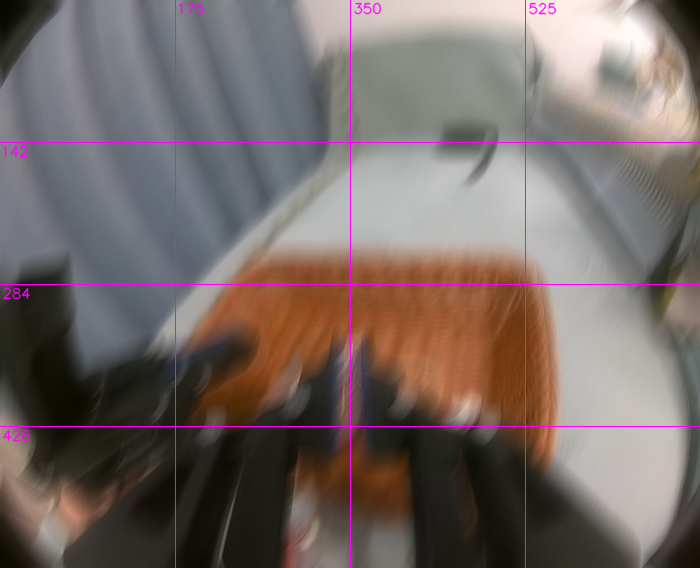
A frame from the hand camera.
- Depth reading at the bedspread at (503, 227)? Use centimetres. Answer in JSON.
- {"result_cm": 34.6}
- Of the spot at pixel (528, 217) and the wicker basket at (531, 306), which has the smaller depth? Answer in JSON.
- {"result": "wicker basket at (531, 306)"}
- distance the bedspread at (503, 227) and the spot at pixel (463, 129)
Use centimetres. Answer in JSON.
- {"result_cm": 61.9}
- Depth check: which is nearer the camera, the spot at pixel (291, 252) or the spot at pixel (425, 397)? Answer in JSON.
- {"result": "spot at pixel (425, 397)"}
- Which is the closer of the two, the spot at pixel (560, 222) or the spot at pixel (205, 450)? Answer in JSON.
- {"result": "spot at pixel (205, 450)"}
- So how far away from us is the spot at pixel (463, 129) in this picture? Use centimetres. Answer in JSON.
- {"result_cm": 74.7}
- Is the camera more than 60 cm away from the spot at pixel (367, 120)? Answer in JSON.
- {"result": true}
